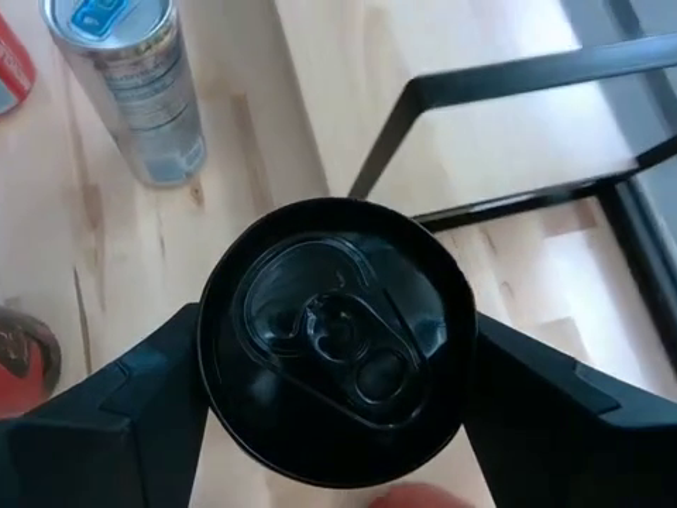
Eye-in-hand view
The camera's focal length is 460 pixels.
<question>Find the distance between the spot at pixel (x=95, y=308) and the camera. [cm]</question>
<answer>That's 26.6 centimetres.</answer>
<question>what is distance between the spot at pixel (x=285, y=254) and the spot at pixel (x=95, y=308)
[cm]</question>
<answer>22.5 centimetres or so.</answer>
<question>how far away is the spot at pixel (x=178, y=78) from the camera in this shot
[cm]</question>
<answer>Somewhere near 20.9 centimetres.</answer>
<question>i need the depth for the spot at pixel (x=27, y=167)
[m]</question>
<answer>Estimated at 0.281 metres.</answer>
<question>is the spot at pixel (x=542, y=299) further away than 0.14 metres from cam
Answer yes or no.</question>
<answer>yes</answer>
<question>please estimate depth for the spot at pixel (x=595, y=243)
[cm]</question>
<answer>33.4 centimetres from the camera.</answer>
